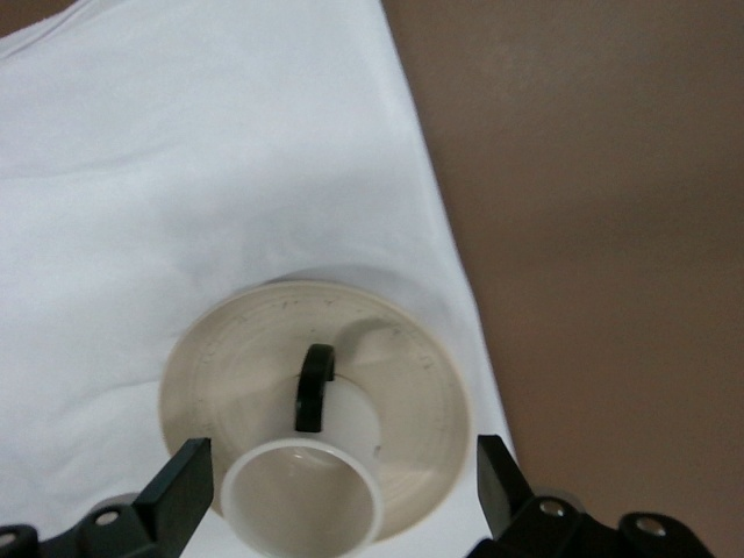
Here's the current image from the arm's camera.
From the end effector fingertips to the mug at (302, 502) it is twenty centimetres.
